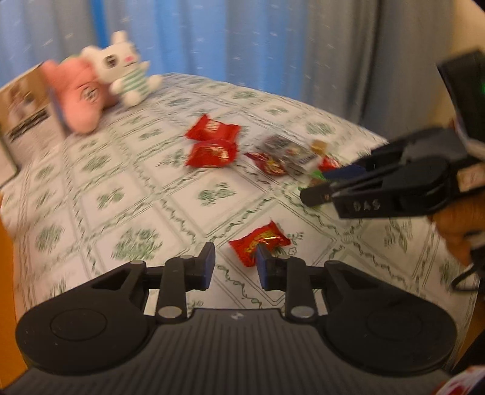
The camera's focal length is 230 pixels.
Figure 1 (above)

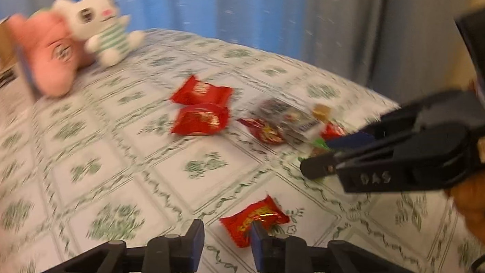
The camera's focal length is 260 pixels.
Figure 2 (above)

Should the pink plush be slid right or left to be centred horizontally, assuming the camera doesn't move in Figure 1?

right

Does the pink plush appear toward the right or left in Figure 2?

left

